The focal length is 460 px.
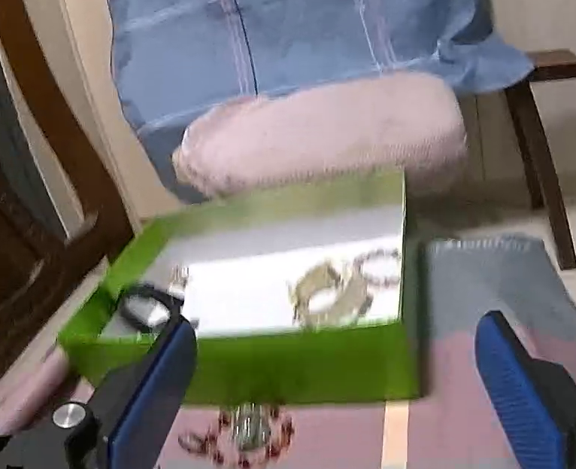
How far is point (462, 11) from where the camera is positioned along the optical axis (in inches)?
35.71

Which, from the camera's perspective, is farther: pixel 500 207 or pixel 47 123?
pixel 500 207

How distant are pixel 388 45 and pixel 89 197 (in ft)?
2.593

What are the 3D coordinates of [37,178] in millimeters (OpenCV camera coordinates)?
(-794, -162, 1303)

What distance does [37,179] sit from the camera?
1.304 meters

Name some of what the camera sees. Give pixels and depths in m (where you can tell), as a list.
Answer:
- red bead bracelet [248,434]
- box [262,367]: 0.287 m

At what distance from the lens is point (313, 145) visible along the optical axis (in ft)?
1.723

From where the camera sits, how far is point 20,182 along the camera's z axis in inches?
49.24

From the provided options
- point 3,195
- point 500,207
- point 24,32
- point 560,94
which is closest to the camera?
point 3,195

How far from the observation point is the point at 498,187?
117.5cm

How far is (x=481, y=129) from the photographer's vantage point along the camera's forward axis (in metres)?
1.109

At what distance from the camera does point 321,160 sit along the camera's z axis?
0.491 m

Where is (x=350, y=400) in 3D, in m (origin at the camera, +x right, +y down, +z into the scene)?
(0.039, 0.108, 0.287)

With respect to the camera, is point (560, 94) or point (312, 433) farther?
point (560, 94)

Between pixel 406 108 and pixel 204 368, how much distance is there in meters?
0.424

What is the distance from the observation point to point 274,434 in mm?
289

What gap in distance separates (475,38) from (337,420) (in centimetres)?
94.1

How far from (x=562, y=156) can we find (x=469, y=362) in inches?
41.22
